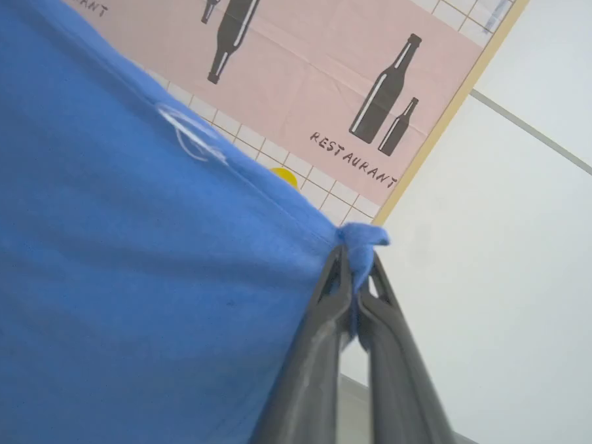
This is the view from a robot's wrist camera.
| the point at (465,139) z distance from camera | 67.2 centimetres |
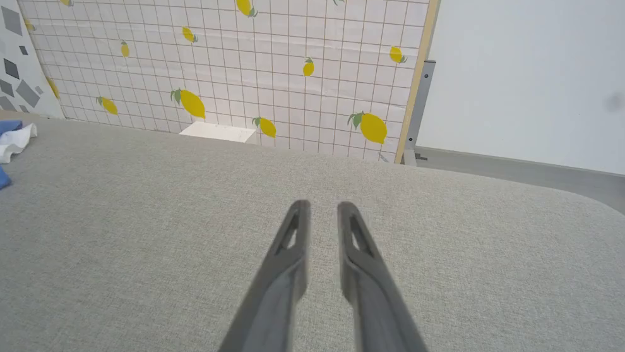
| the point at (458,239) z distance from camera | 32.1 centimetres |
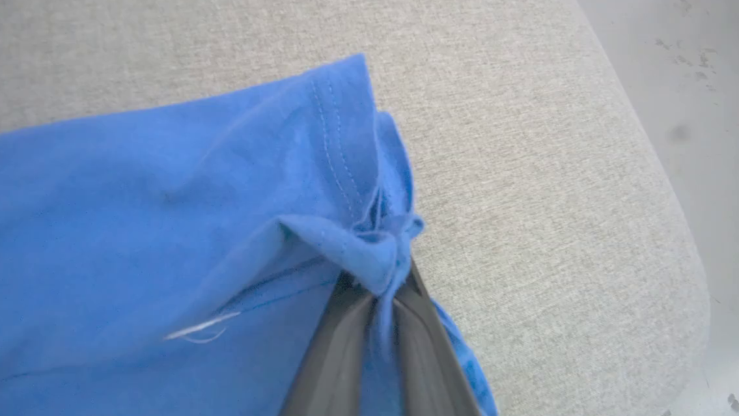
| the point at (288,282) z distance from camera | 11.8 centimetres |
